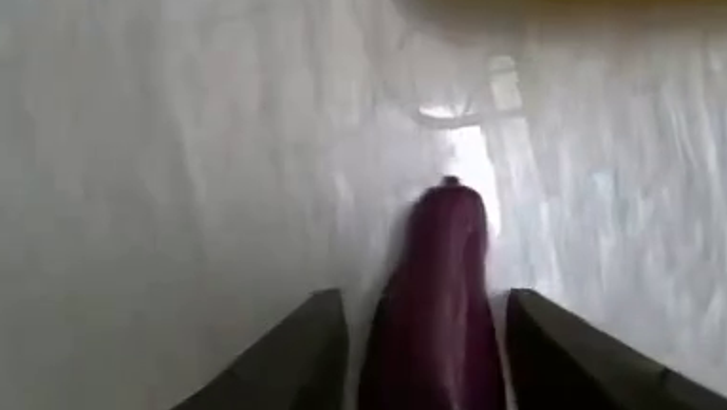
**Guess how far the dark purple eggplant at (429, 372) is from the lens.**
3.7 inches

**How much distance separates the camera from the point at (644, 131)?**
4.5 inches

**Camera-to-point at (18, 247) range?**
4.1 inches

